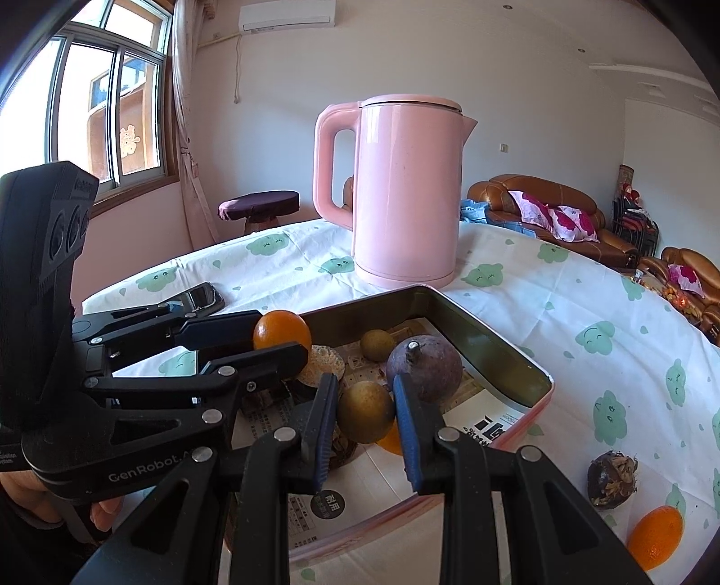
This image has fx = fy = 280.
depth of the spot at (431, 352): 16.5 centimetres
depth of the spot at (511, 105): 193.9 centimetres
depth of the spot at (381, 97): 22.9 centimetres
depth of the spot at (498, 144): 217.3 centimetres
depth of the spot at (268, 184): 211.3 centimetres
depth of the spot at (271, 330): 14.7 centimetres
